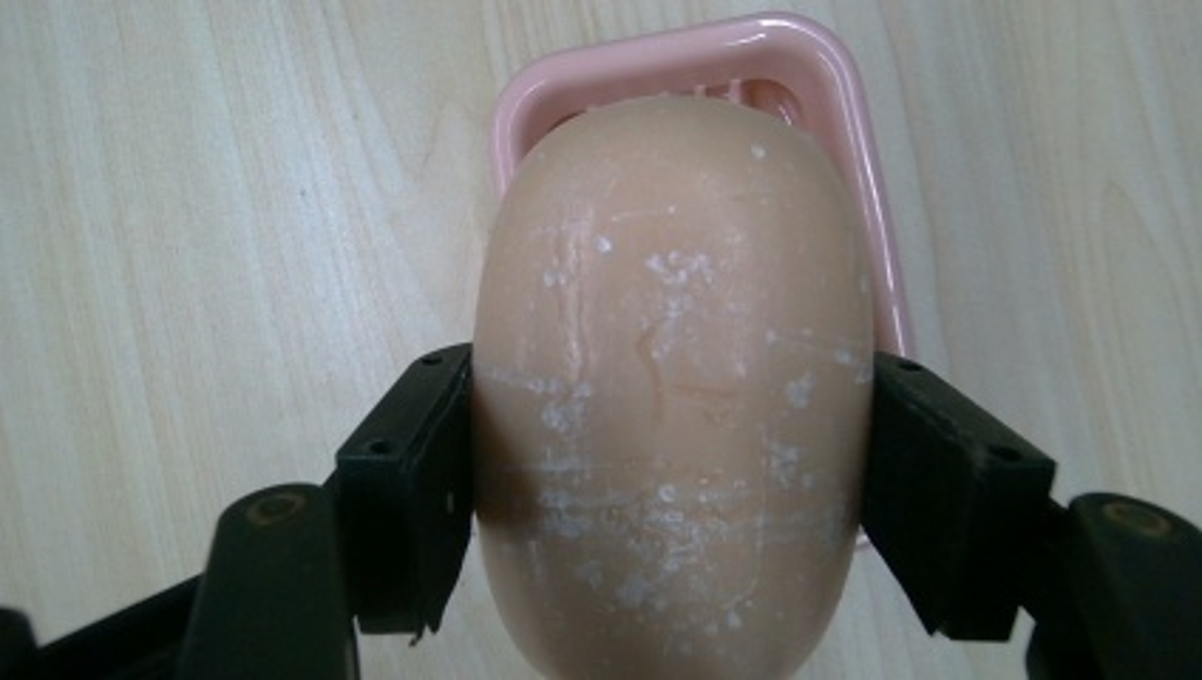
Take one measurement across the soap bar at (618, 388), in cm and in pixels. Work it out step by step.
Physical span ≈ 5.1 cm
Edge pixels: (474, 388), (868, 388)
Span in the image = 868 − 474 = 394 px
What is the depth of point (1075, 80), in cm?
16.6
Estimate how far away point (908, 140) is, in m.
0.167
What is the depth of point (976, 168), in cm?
16.7
